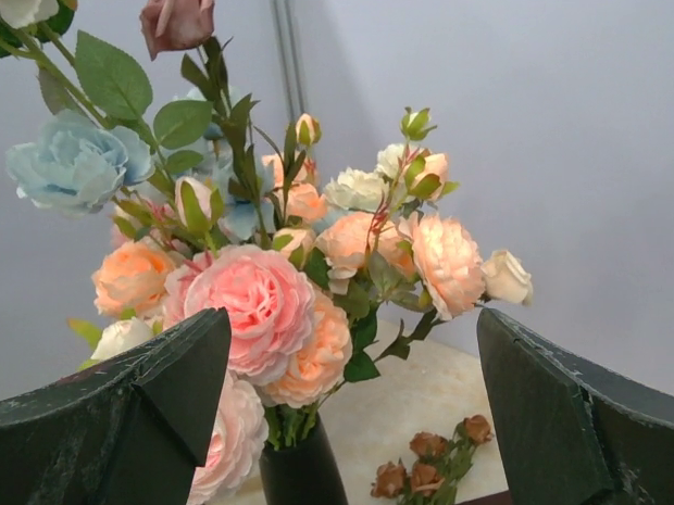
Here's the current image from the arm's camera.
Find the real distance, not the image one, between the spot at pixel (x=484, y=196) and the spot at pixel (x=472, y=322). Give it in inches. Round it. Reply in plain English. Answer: Straight line: 10 inches.
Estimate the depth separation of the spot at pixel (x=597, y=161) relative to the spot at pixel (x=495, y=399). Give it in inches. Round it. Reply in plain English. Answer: That's about 18 inches.
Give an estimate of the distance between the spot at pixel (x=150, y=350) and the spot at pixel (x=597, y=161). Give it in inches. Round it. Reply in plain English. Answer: Just about 25 inches.
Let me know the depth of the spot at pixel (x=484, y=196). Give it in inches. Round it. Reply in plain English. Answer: Estimated at 29 inches.
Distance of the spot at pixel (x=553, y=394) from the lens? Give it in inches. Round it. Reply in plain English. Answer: Its depth is about 4 inches.
